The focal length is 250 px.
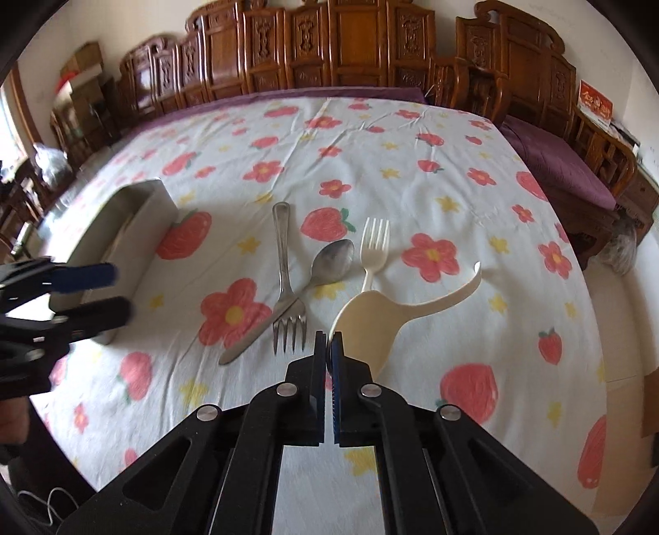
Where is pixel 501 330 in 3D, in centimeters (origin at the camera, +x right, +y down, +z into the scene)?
(14.4, 4.4, 17.3)

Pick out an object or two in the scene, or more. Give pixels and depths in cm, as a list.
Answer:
- white soup spoon [372, 317]: 15.0 cm

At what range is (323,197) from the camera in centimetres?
27.4

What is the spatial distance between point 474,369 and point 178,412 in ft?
0.75

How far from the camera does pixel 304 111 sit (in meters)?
0.45

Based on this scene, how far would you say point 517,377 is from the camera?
148 mm

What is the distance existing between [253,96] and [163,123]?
1.869 feet

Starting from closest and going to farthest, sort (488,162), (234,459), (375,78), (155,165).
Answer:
1. (234,459)
2. (488,162)
3. (155,165)
4. (375,78)

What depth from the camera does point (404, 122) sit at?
396 millimetres

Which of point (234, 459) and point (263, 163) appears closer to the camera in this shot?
point (234, 459)

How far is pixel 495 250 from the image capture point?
21.8 centimetres

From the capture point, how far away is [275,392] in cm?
7.6

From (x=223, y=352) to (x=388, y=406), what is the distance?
15.1cm

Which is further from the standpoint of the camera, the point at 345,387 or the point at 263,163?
the point at 263,163

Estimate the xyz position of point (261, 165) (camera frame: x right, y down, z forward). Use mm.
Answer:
(-95, -161, 329)

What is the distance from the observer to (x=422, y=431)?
0.214 feet

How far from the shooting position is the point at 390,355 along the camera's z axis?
173 mm

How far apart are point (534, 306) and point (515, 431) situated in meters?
0.12
